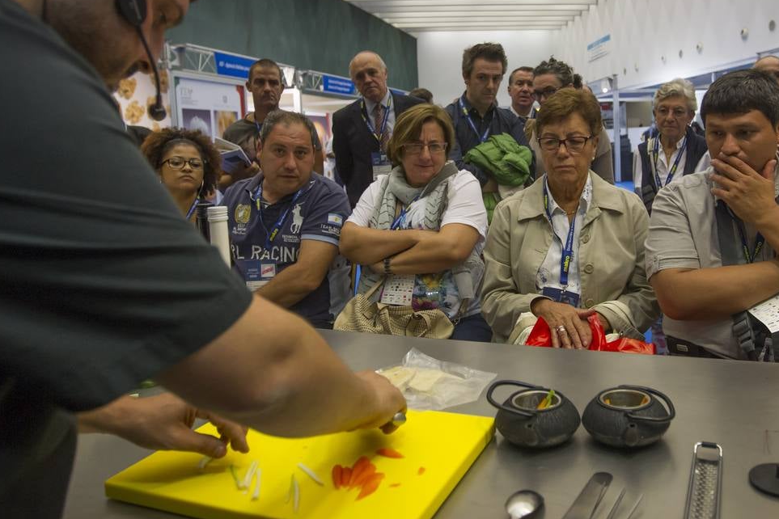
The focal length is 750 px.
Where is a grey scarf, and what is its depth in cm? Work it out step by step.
Location: (429, 221)
Endpoints: (392, 170), (470, 297)
Size in the image = √((470 - 392)² + (297 - 170)²) = 149 px
True size ≈ 48.1 cm
Distance from the camera = focal length × true size / size in the image = 750 × 48.1 / 149 = 242.1 cm
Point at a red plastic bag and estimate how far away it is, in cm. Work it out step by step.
Location: (595, 339)
Endpoints: (530, 331), (654, 347)
Size in the image = √((654 - 530)² + (347 - 331)²) = 125 px
True size ≈ 28.6 cm
Distance from the camera = focal length × true size / size in the image = 750 × 28.6 / 125 = 171.6 cm
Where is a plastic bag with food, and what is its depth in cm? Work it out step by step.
Location: (436, 381)
Endpoints: (378, 372), (486, 386)
Size in the image = √((486 - 378)² + (386 - 372)²) = 109 px
True size ≈ 18.9 cm
Distance from the camera = focal length × true size / size in the image = 750 × 18.9 / 109 = 130.0 cm
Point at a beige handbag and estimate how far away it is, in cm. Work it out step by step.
Location: (391, 318)
Endpoints: (342, 311), (452, 327)
Size in the image = √((452 - 342)² + (327 - 311)²) = 111 px
True size ≈ 32.8 cm
Distance from the camera = focal length × true size / size in the image = 750 × 32.8 / 111 = 221.6 cm
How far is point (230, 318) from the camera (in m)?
0.702
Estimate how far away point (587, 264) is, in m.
2.092
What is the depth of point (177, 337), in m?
0.679
